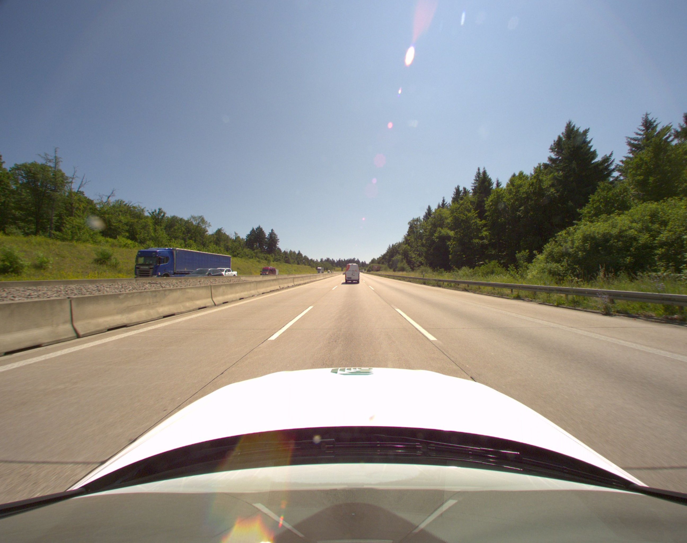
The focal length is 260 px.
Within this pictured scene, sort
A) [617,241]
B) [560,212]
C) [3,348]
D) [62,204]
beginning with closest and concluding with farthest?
[3,348] → [617,241] → [560,212] → [62,204]

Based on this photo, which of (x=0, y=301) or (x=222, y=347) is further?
(x=0, y=301)

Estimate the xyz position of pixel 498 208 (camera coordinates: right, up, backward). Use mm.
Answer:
(30829, 12405, -52821)

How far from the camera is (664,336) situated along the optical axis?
19.3 feet

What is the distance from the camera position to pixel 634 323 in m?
7.29

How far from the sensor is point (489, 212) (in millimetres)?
54174

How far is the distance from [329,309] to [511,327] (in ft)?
20.9

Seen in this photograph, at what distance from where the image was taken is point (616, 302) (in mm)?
9442

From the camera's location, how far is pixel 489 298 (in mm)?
14808

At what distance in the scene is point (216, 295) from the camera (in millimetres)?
12945

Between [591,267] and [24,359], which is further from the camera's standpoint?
[591,267]

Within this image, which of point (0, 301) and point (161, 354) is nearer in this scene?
point (161, 354)

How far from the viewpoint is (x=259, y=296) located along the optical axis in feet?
55.8

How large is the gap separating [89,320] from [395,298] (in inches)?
496

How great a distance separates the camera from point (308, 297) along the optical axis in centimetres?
1579

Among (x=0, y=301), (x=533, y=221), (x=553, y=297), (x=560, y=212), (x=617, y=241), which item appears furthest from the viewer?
(x=533, y=221)

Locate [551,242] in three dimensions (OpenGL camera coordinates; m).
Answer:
(14.42, 1.90, -18.28)

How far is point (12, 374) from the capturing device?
3.93 metres

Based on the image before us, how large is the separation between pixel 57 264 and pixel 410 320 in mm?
40456

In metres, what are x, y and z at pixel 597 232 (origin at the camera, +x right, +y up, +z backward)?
(14.16, 2.13, -14.64)

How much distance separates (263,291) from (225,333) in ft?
44.2

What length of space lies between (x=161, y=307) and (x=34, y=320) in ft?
11.9

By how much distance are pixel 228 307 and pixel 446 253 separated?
60613 millimetres
